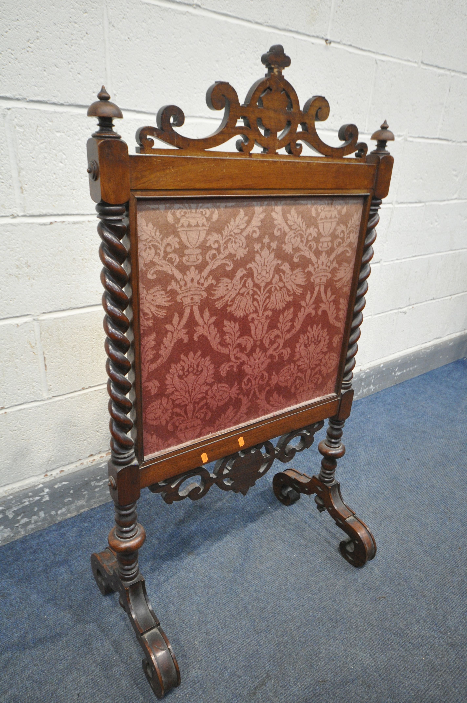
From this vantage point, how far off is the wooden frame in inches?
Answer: About 38.5 in.
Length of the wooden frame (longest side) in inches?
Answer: About 48.2 in.
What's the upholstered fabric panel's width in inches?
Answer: About 23.1 in.
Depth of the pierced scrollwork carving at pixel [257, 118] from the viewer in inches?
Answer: About 39.2 in.
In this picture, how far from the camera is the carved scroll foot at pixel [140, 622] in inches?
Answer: About 44.8 in.
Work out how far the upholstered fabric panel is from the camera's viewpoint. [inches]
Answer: About 42.7 in.
